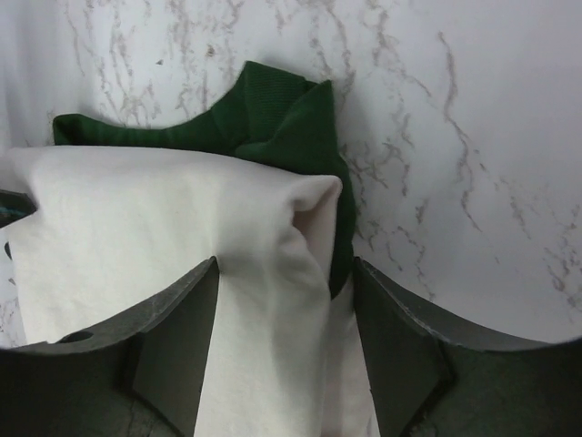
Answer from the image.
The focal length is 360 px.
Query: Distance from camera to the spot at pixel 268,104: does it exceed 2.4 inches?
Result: yes
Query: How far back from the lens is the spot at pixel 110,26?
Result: 21.1 centimetres
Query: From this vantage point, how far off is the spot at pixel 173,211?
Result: 15.5 centimetres
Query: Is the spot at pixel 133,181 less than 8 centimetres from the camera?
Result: no
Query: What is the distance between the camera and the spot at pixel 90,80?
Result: 23.0 centimetres
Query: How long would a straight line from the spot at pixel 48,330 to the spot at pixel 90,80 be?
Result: 16.7 centimetres
